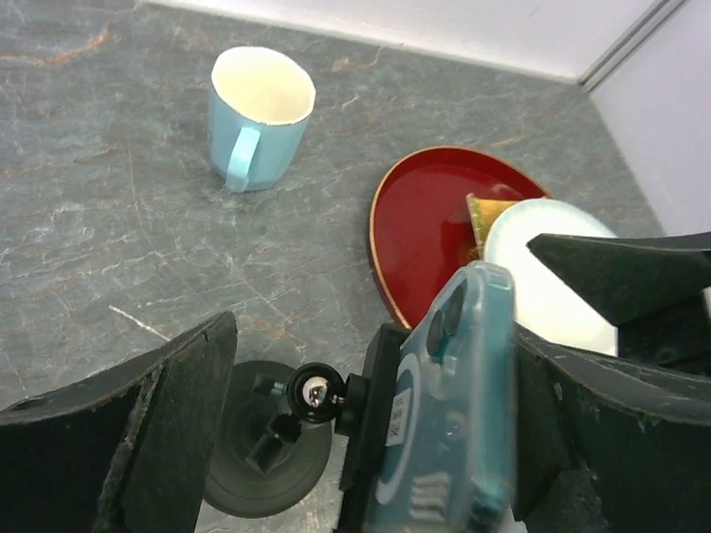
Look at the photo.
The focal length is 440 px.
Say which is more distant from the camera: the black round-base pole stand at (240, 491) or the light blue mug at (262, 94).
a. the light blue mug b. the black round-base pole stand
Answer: a.
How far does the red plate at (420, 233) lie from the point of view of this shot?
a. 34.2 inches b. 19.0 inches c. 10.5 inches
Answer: b.
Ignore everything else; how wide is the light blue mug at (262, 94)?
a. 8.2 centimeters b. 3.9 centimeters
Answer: a.
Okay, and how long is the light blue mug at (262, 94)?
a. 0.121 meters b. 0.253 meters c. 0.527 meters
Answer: a.
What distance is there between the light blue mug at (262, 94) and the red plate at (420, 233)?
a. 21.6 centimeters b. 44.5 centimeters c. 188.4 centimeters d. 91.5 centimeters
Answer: a.
